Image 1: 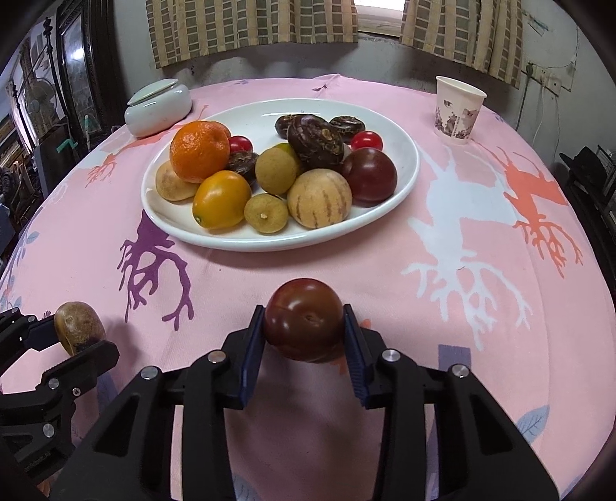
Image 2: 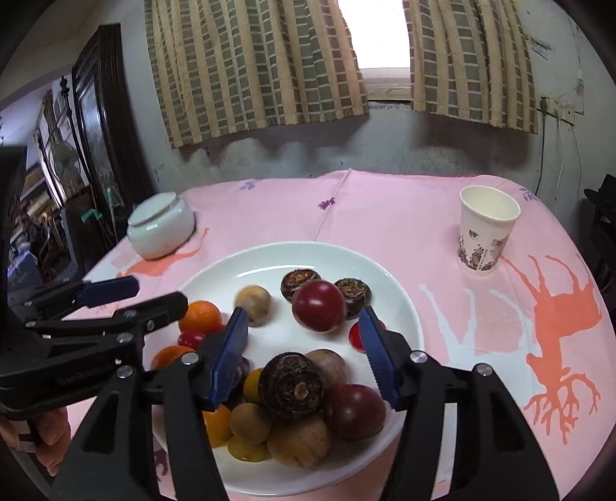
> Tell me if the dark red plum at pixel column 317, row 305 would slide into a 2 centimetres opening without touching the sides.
No
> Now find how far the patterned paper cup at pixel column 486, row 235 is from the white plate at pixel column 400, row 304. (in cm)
About 11.3 centimetres
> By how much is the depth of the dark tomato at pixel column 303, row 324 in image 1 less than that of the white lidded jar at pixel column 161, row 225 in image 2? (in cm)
24.6 centimetres
